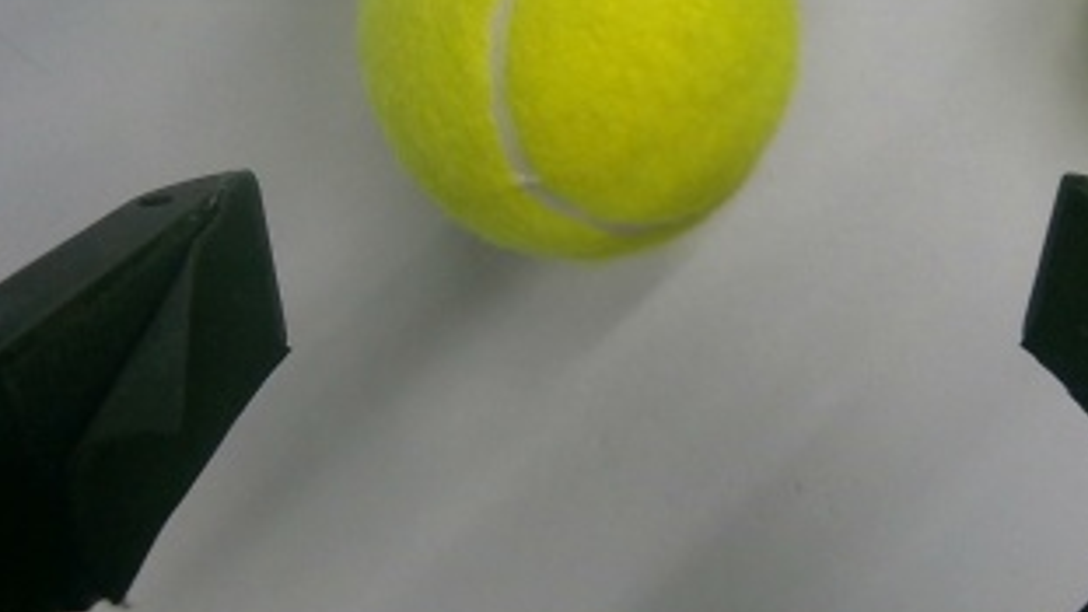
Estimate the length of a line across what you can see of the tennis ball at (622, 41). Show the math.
True span: about 5.9 cm
Endpoints: (362, 41), (795, 41)
Span in the image = 795 - 362 = 433 px
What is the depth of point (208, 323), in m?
0.073
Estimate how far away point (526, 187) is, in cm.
9.9
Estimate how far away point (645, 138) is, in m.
0.096
